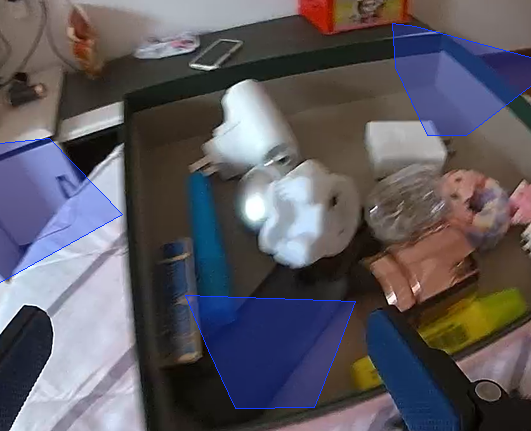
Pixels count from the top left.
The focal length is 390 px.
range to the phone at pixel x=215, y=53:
103.8cm
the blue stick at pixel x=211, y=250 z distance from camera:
20.7cm
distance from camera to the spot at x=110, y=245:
24.4cm
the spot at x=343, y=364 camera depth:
18.5cm
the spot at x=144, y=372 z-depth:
14.0cm
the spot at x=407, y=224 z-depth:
19.2cm
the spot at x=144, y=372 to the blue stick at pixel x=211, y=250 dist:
8.2cm
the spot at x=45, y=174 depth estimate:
90.0cm
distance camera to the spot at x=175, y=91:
27.1cm
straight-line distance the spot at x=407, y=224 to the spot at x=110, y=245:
18.4cm
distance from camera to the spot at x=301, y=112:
31.3cm
